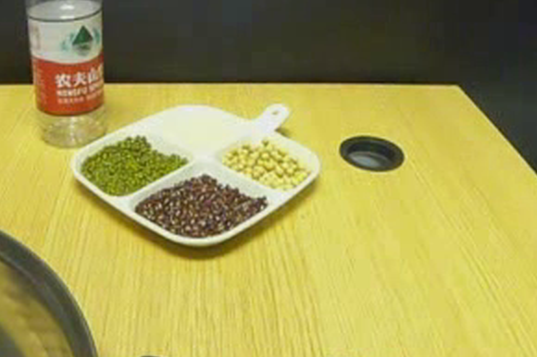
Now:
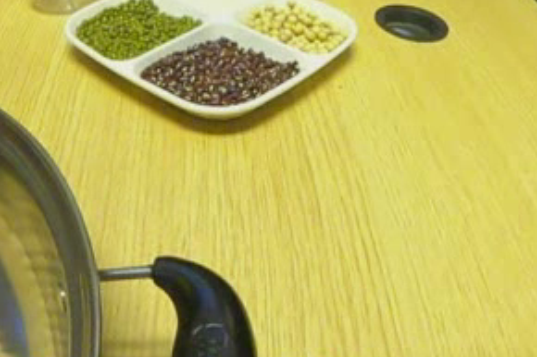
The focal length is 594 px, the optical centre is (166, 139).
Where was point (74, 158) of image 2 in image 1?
[79, 277]
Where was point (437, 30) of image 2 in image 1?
[394, 158]
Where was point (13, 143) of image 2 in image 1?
[28, 264]
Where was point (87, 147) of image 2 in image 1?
[90, 268]
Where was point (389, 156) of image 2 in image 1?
[338, 274]
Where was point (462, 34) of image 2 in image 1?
[415, 161]
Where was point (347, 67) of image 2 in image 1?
[310, 198]
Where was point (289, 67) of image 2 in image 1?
[259, 202]
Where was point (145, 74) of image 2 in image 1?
[138, 209]
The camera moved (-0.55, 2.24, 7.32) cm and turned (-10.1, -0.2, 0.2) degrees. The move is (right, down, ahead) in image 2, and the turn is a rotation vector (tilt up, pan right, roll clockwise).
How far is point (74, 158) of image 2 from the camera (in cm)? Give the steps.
Same point in image 1: (79, 277)
Lens distortion: too large to triangulate
Depth ≈ 30.8 cm
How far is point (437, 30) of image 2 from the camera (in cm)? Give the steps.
Same point in image 1: (394, 158)
Lens distortion: too large to triangulate
Depth ≈ 39.5 cm
